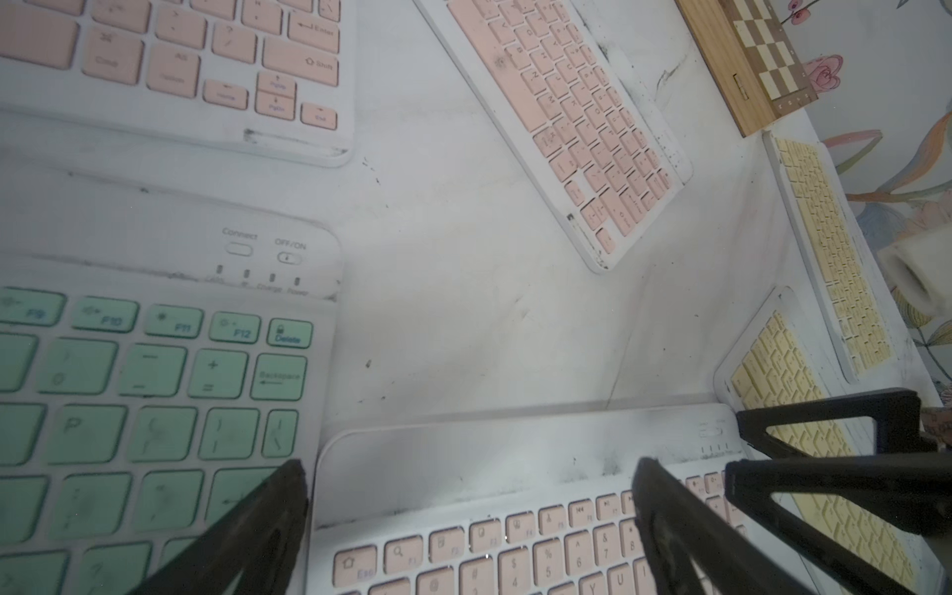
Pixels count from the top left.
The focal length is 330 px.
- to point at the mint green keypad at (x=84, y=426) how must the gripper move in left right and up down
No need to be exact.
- Left: 0.11 m, up: 0.01 m.
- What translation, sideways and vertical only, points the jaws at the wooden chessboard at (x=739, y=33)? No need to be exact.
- Right: 0.24 m, up: 0.15 m.
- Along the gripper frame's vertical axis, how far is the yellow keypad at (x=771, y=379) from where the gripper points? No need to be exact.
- Down: 0.08 m.
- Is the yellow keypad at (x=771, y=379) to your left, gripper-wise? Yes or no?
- No.
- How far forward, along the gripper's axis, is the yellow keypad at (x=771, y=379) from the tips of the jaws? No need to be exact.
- 0.13 m.
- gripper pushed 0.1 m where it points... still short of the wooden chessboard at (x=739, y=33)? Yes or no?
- Yes.
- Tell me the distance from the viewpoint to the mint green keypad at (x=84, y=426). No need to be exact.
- 0.09 m.
